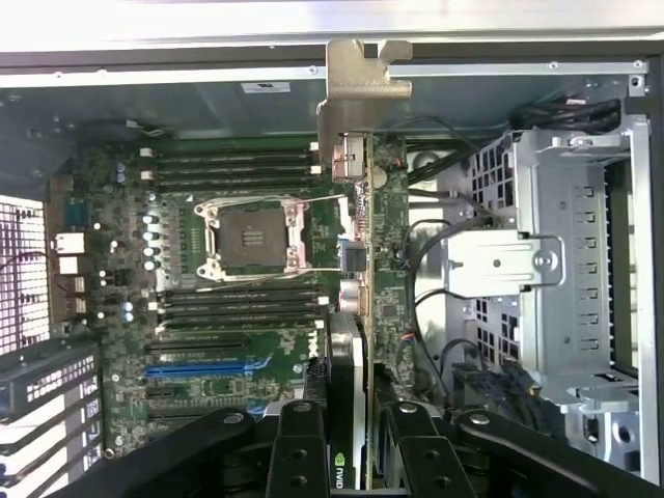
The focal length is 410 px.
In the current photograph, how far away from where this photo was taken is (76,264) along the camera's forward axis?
1.111 ft

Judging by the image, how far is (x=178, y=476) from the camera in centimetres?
8.1

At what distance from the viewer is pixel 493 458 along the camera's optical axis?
3.63 inches

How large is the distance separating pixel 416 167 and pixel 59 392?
0.356 m

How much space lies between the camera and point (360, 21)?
1.263ft

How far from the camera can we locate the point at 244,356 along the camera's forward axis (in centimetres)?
37.1

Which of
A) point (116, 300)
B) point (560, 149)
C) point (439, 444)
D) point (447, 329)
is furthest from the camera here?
point (447, 329)

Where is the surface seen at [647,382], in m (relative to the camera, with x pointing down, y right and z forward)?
(0.076, 0.187, 0.239)

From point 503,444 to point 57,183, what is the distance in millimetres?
382

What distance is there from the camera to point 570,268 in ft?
0.990

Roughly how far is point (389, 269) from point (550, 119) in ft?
0.572

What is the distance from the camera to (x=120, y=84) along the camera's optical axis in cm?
22.2

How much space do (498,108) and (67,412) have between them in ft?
1.355

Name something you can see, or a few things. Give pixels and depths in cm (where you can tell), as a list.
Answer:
- motherboard (240, 239): 37.0 cm
- bracket (358, 78): 12.0 cm
- gpu (365, 250)

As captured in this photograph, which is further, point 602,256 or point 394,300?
point 394,300

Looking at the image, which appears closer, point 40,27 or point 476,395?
point 476,395

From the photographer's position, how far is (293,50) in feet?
0.729

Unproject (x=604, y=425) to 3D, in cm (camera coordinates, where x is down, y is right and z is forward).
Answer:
(11.9, 18.9, 27.9)
